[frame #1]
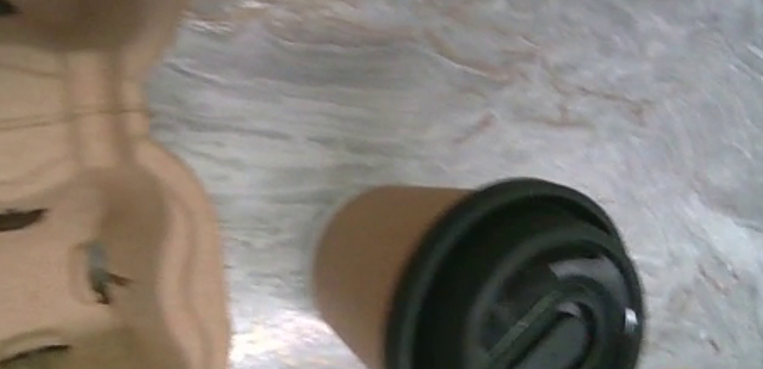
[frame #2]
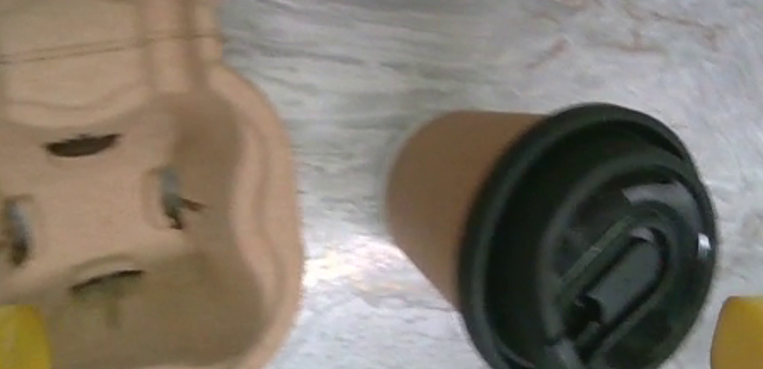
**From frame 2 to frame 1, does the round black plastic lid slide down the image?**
yes

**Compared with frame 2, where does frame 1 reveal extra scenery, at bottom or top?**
top

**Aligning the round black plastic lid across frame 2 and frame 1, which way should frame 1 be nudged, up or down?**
up

